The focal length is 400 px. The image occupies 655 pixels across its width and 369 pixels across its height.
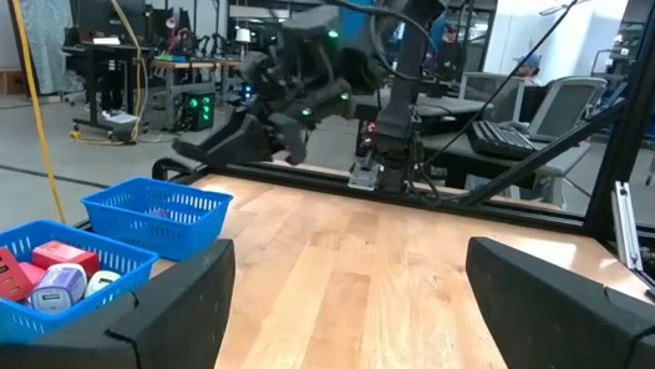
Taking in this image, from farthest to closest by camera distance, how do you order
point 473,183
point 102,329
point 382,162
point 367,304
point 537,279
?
point 473,183, point 382,162, point 367,304, point 537,279, point 102,329

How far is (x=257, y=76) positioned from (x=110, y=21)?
3913 mm

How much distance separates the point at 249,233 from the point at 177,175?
0.238 metres

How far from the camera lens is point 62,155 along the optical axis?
3150 millimetres

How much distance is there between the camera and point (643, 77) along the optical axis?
2.084 feet

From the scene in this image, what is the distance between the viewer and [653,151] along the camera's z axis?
4.582m

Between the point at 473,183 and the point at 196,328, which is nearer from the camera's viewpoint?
the point at 196,328

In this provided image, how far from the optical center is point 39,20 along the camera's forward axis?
3.801 metres

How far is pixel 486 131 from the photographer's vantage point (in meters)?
1.080

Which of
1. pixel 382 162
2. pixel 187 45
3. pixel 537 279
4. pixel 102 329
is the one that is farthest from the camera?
pixel 187 45

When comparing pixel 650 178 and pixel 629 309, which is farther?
pixel 650 178

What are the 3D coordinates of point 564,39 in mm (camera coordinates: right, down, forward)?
(2210, -1354, 3807)

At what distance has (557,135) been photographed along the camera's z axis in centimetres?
166.8

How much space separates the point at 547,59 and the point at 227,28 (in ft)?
11.033

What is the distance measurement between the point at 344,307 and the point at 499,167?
67.6 cm

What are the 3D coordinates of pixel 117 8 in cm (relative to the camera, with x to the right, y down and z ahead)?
(-189.1, -158.6, 351.8)

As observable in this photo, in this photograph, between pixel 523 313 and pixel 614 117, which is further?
pixel 614 117

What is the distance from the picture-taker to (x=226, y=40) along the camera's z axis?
4.457 m

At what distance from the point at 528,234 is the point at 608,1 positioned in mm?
4122

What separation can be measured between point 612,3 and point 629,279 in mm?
4187

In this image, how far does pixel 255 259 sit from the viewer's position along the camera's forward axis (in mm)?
496

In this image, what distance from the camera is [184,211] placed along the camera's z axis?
549 millimetres

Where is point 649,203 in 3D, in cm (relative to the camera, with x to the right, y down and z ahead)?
(263.2, 15.8, 337.1)
